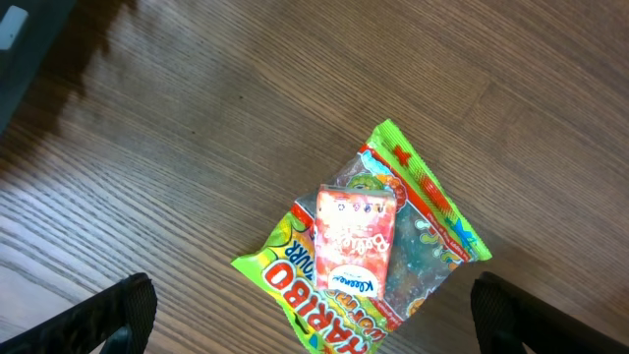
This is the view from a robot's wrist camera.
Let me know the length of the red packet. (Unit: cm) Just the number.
7.4
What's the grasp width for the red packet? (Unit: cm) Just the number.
5.1
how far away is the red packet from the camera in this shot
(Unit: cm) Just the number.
21.0
